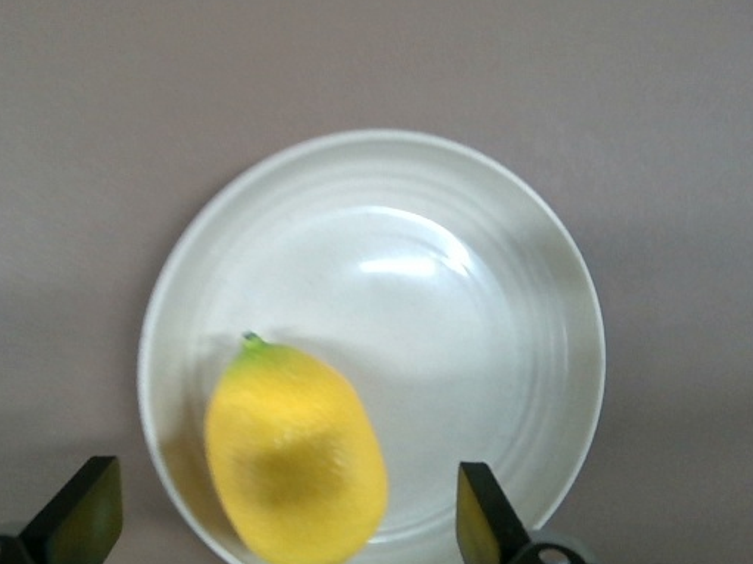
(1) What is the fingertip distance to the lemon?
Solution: ~3.3 centimetres
